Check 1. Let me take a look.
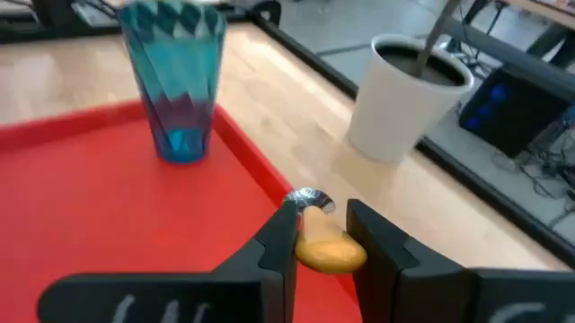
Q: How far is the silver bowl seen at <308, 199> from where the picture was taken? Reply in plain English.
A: Close to 0.4 ft.
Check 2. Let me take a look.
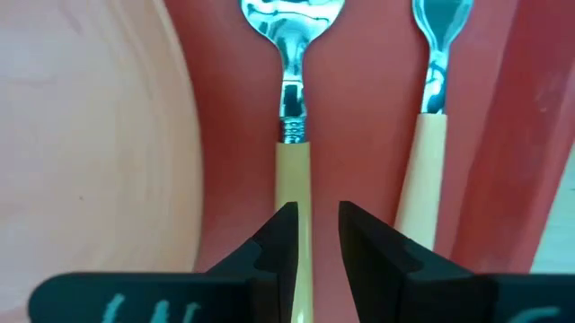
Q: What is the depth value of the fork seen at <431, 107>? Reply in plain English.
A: Estimated at 0.4 ft.
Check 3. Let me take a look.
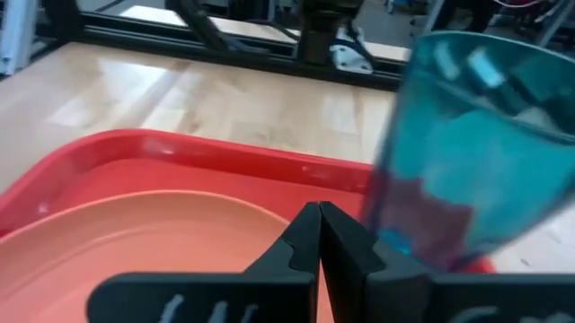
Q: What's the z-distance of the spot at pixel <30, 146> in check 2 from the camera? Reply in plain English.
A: Estimated at 0.4 ft.
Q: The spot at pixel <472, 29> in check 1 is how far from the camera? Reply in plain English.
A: Depth: 7.4 ft.
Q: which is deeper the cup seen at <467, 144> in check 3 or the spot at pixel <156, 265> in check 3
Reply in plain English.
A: My answer is the spot at pixel <156, 265> in check 3.
